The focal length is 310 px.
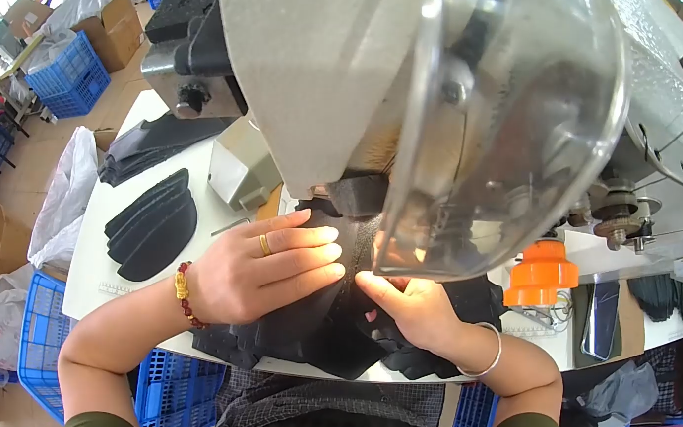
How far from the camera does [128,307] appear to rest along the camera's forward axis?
0.751 feet

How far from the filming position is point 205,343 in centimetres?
37.8

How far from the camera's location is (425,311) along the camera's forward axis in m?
0.237

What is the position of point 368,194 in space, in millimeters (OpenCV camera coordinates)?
(10, -7, 118)

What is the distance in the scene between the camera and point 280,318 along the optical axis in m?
0.238

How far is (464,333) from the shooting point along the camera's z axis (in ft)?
0.843

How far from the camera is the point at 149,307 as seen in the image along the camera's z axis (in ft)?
0.758

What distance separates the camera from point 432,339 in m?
0.242

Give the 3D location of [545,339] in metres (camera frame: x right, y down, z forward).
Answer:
(0.340, 0.202, 0.391)

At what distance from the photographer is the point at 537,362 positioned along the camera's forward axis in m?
0.289

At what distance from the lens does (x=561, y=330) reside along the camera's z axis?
15.48 inches

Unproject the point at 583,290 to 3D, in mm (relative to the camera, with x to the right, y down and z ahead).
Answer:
(436, 129, 408)
